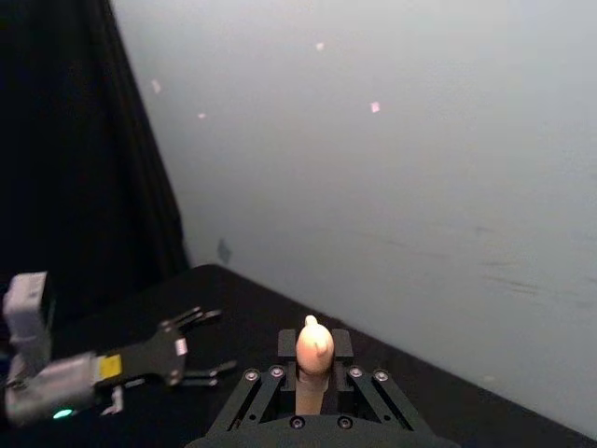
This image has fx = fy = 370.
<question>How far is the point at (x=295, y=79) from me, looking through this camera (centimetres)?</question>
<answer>53.1 cm.</answer>
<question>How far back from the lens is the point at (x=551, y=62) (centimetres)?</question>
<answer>30.8 cm.</answer>
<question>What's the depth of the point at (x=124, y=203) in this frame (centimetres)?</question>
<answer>97.0 cm.</answer>
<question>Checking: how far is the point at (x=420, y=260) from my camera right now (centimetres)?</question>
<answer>47.8 cm.</answer>
